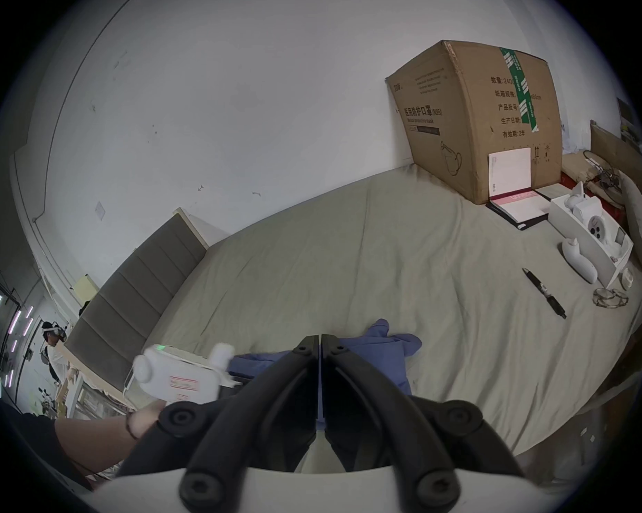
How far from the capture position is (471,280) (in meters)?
0.314

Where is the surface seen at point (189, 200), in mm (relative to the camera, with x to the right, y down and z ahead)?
(-915, -391, 1128)

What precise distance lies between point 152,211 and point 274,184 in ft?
3.577

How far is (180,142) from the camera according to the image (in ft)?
2.896

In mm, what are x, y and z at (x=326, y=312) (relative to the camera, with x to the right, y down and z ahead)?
(12, 122, 420)

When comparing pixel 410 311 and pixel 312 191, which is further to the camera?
pixel 312 191

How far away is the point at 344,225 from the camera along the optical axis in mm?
685

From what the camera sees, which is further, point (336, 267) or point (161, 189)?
point (161, 189)

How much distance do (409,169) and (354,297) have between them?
2.665ft

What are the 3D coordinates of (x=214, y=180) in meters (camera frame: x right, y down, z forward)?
(-0.663, -0.476, 1.051)

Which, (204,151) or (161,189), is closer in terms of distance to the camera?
(204,151)

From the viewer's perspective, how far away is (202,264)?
43.00 inches

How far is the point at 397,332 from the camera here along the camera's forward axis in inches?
12.38

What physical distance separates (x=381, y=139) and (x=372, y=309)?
0.929m

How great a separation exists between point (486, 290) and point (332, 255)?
411mm

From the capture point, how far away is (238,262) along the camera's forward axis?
838mm

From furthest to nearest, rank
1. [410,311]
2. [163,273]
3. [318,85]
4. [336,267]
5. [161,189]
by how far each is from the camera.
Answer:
[161,189] → [163,273] → [318,85] → [336,267] → [410,311]

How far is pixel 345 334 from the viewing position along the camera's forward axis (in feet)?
1.173

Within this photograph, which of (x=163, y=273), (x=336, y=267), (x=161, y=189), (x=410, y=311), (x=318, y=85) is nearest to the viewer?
(x=410, y=311)

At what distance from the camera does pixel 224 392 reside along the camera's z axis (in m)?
0.204

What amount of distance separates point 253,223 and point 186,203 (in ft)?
1.751

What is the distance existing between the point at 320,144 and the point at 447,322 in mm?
988

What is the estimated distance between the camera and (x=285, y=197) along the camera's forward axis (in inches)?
44.21
